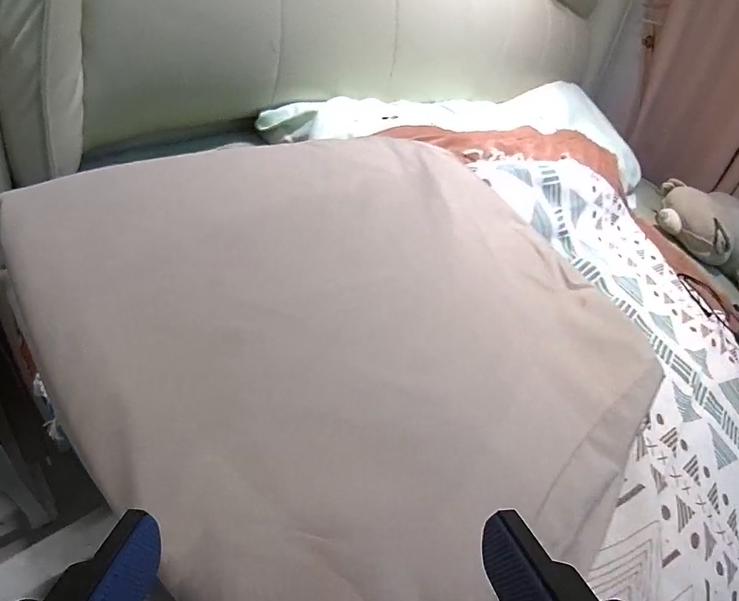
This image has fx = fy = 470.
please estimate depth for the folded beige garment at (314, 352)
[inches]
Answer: 7.2
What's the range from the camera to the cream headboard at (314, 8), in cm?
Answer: 53.0
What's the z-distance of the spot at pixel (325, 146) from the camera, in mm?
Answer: 318
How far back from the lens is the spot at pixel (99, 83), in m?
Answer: 0.394
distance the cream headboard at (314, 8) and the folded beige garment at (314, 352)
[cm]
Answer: 53.7
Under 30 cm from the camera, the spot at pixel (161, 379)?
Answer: Yes
